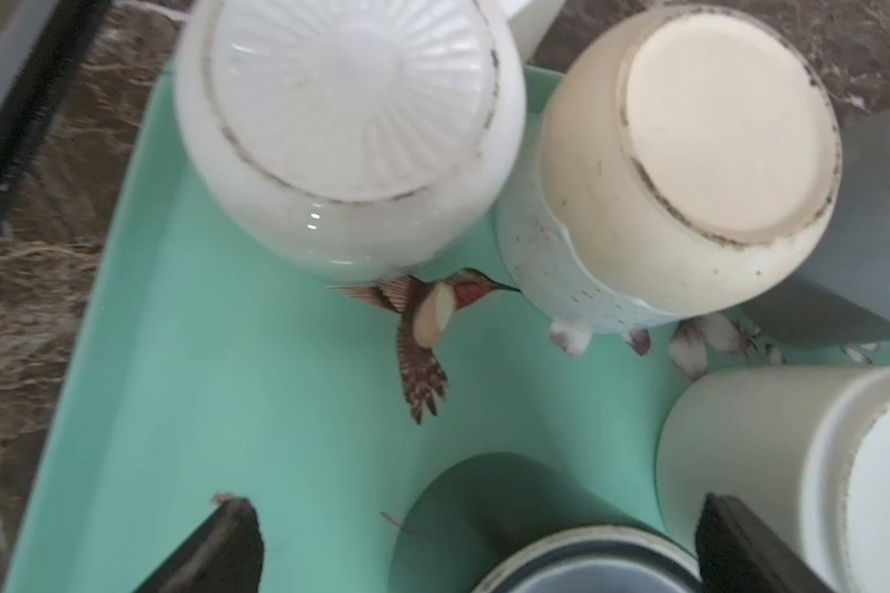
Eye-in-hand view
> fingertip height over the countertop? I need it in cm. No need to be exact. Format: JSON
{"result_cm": 11}
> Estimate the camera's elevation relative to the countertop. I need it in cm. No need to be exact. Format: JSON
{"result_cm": 22}
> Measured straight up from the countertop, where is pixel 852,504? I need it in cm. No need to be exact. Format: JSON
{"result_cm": 9}
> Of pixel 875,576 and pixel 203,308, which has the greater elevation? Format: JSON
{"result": "pixel 875,576"}
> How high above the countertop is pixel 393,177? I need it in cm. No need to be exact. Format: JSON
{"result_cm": 9}
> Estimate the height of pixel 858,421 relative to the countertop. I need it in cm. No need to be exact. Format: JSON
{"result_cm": 8}
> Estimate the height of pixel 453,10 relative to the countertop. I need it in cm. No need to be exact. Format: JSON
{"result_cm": 9}
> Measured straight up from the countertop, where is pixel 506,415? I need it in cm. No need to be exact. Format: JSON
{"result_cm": 0}
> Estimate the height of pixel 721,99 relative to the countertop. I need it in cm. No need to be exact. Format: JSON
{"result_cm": 10}
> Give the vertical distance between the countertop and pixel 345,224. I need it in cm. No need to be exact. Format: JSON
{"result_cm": 9}
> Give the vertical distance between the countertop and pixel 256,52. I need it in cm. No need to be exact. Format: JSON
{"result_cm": 9}
